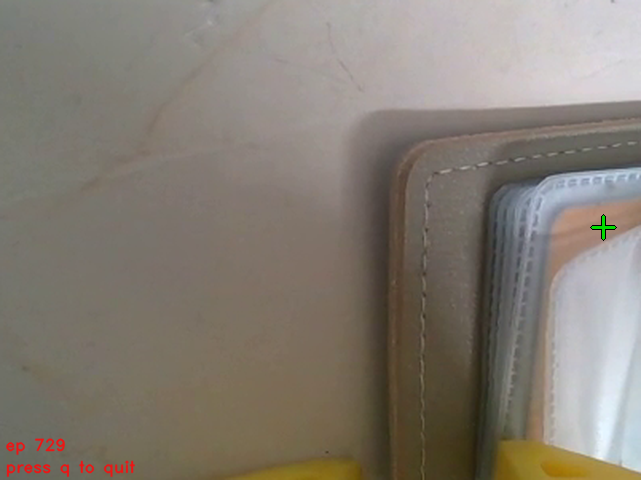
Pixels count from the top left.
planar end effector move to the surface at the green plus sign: right by 0.9 inches, up by 1.4 inches
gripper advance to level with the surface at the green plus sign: 0.3 inches
